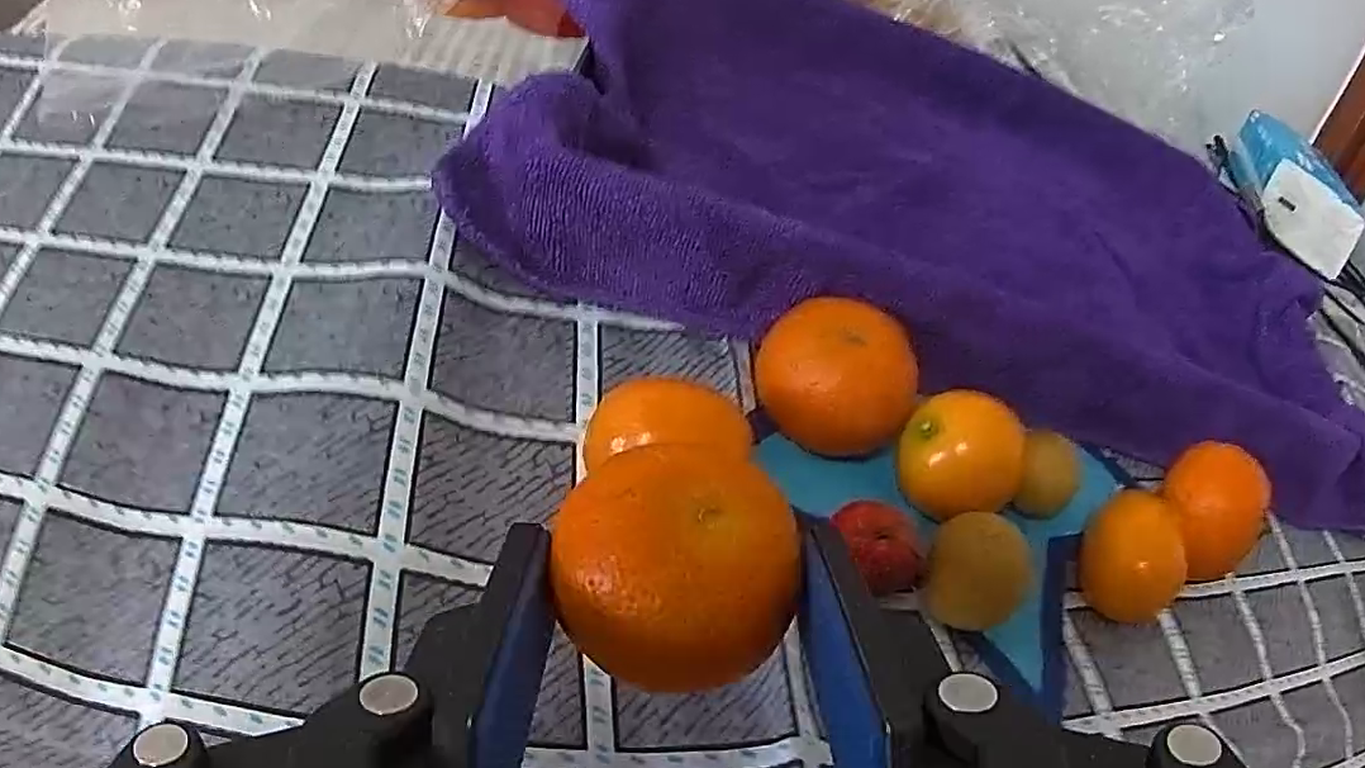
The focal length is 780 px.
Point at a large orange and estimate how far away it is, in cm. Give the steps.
Location: (676, 545)
Edges: (551, 568), (799, 568)
Span in pixels = 799 - 551 = 248 px
Physical span ~ 3.5 cm
Distance = focal length * physical span / span in pixels = 780 * 3.5 / 248 = 11.0 cm
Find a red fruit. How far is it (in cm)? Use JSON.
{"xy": [880, 534], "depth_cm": 16.2}
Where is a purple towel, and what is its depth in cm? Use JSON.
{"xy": [754, 145], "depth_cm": 27.9}
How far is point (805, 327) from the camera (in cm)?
18.7
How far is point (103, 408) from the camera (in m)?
0.144
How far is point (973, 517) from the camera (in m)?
0.169
